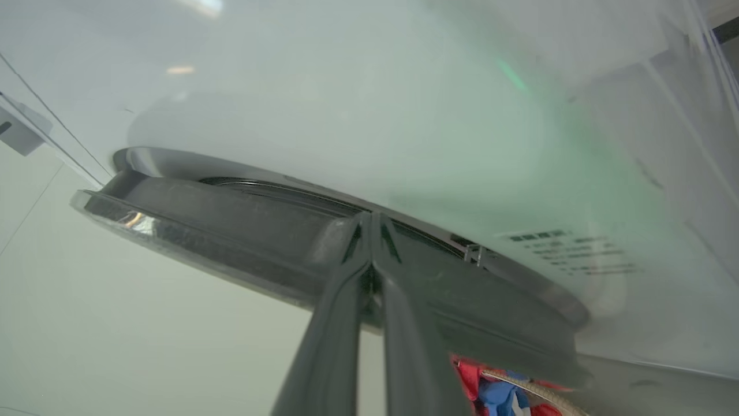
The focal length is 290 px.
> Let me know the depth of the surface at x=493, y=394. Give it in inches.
The camera is 19.0 inches from the surface at x=493, y=394.
